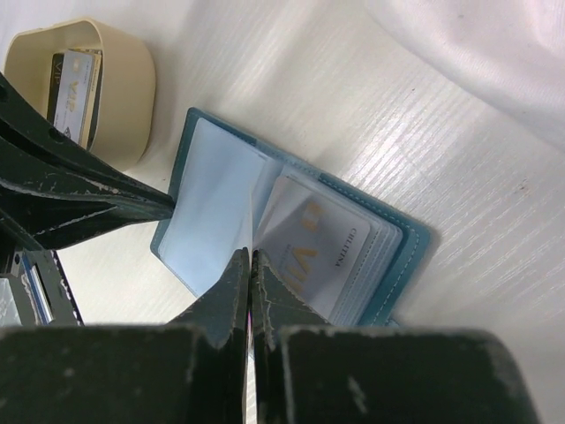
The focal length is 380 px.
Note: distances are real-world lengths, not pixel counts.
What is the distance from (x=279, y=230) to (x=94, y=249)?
0.210m

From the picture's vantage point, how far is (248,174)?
0.648 feet

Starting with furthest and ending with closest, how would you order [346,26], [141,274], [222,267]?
[141,274] > [222,267] > [346,26]

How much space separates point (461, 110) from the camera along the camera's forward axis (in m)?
0.150

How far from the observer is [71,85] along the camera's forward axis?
1.048 ft

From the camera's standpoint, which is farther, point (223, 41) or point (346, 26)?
point (223, 41)

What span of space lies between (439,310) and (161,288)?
0.590 feet

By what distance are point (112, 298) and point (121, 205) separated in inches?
4.73

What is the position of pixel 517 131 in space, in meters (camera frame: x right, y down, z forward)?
(0.082, -0.028, 0.140)

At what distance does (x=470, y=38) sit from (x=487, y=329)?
0.101 metres

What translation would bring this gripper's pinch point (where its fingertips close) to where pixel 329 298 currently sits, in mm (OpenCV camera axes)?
(33, 20, 17)

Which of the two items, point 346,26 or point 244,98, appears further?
point 244,98

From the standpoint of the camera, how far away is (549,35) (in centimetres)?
11.1

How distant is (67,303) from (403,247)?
1.059ft

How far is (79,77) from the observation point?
1.018 ft

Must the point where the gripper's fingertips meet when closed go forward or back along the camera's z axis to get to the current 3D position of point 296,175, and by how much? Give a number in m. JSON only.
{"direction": "forward", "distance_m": 0.031}

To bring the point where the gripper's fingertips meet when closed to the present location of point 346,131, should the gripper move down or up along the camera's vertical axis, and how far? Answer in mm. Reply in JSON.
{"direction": "up", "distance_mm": 54}

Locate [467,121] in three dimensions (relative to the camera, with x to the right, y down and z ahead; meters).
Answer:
(0.069, -0.034, 0.149)

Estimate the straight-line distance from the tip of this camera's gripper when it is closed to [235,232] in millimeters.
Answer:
56

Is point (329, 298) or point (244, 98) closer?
point (329, 298)

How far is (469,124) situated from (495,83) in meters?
0.038

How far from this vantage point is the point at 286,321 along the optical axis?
0.080 metres

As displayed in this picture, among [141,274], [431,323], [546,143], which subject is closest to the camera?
[546,143]

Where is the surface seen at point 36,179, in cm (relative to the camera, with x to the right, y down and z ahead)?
(-11.5, -1.5, 17.0)

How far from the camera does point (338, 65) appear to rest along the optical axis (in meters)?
0.180

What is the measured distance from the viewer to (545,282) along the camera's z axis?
0.444 ft

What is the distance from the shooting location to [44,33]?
29.7 centimetres
